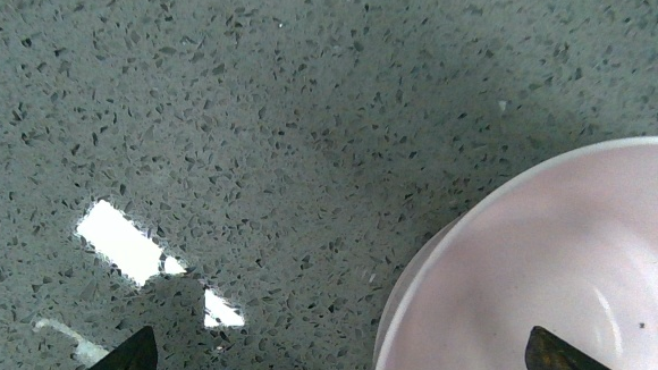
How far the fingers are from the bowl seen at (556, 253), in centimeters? 7.8 cm.
